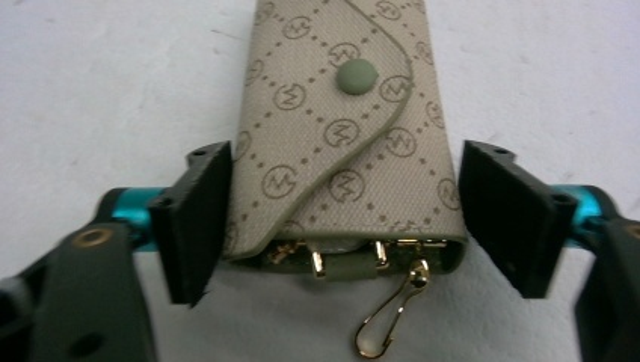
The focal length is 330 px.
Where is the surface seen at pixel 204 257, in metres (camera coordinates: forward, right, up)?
(0.071, -0.025, -0.017)

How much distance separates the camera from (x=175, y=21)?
13.5 centimetres

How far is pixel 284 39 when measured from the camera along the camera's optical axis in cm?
9.2

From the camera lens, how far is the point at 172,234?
0.202 ft

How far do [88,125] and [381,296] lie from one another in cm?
11.2

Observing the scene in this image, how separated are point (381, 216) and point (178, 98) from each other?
87mm

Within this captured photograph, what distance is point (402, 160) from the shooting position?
8.1 centimetres

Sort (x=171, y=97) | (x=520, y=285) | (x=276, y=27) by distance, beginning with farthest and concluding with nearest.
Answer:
1. (x=171, y=97)
2. (x=276, y=27)
3. (x=520, y=285)

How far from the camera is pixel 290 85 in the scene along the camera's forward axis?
8.5cm

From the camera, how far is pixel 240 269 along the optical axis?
9.4 centimetres

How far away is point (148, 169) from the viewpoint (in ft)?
0.35

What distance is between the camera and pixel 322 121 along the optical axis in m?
0.08

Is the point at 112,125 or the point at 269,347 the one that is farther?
the point at 112,125

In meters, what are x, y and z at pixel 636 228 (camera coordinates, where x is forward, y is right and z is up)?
(0.060, 0.058, -0.009)

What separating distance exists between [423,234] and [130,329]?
0.06m

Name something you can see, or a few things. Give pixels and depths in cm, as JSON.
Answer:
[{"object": "beige patterned key pouch", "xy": [332, 127], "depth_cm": 7.8}]

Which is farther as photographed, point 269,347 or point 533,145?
point 533,145

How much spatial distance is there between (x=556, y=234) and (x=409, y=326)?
4.4 centimetres
